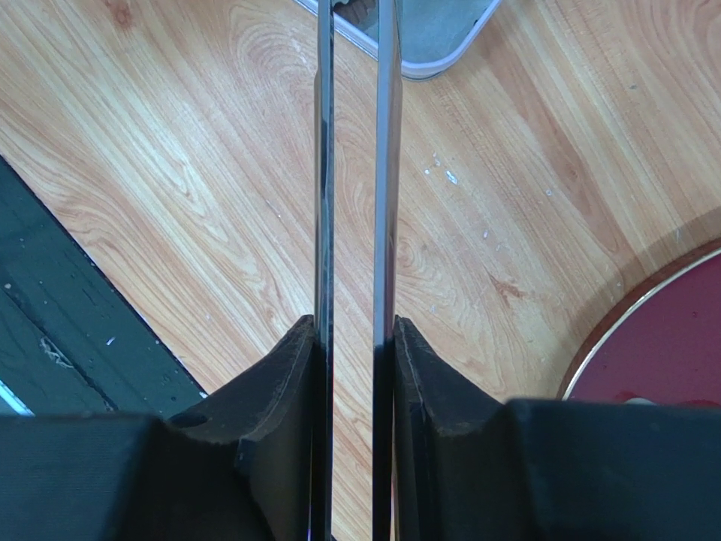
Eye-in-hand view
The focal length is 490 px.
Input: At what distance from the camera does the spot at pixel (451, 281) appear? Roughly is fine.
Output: About 29 cm from the camera.
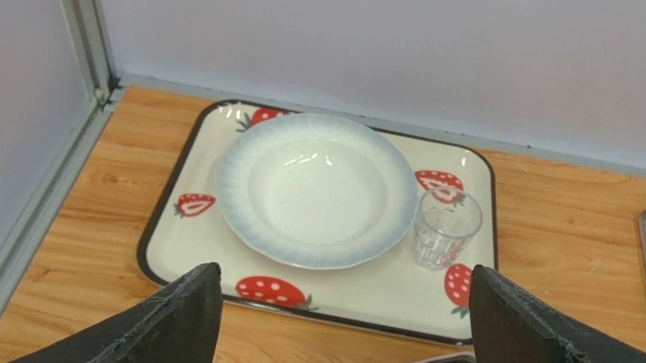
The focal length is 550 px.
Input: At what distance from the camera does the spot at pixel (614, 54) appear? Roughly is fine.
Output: About 61 cm from the camera.
